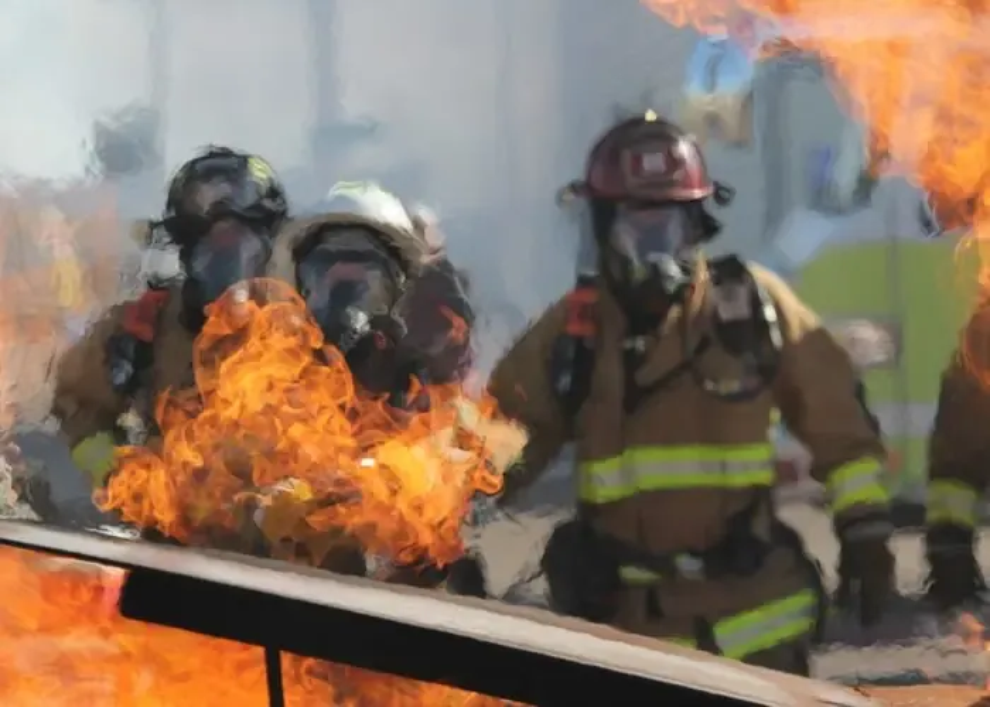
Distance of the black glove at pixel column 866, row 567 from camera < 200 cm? no
